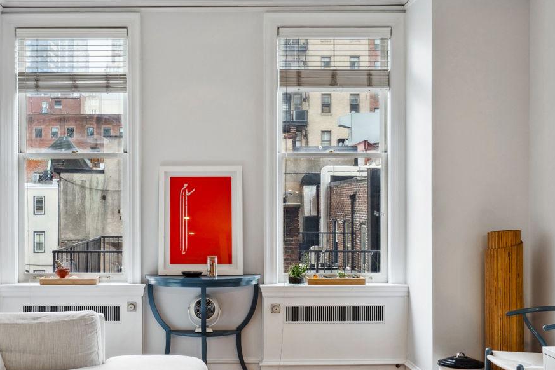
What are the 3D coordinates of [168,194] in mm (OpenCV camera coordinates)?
(-859, 75, 5485)

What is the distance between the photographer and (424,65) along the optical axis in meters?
5.26

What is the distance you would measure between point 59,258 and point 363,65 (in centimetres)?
283

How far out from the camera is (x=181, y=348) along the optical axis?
543cm

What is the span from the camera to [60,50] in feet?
18.0

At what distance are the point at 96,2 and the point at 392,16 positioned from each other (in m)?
2.29

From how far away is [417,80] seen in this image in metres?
5.42

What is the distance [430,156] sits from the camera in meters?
5.09

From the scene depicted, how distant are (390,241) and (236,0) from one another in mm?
2208

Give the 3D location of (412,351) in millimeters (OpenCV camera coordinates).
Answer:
(999, 1264, 5460)

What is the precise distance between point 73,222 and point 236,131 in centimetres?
145

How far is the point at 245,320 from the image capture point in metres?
5.39

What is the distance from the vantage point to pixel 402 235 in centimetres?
565

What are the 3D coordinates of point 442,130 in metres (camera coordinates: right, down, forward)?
(1.12, -0.37, 5.10)

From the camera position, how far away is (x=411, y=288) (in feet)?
18.0

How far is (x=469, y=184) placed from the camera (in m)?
5.10

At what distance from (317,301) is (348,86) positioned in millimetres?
1683

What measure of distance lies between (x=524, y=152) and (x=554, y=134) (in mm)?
377
